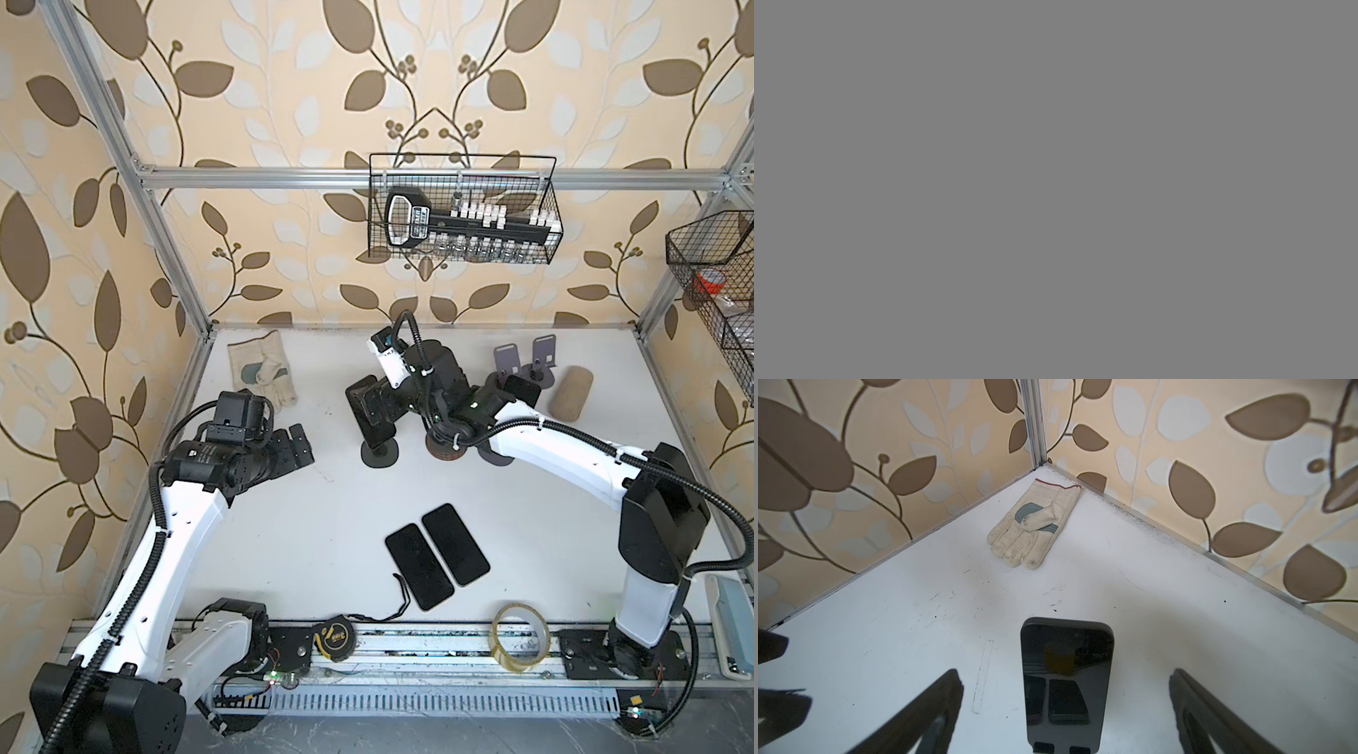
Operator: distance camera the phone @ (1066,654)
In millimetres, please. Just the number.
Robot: 172
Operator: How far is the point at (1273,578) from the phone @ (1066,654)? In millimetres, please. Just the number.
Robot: 426
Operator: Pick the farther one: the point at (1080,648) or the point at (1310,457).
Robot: point at (1310,457)
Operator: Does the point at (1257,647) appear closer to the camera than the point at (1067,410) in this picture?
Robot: yes
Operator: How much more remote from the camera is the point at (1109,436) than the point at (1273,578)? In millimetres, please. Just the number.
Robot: 82
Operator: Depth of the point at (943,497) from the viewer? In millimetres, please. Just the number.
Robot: 517
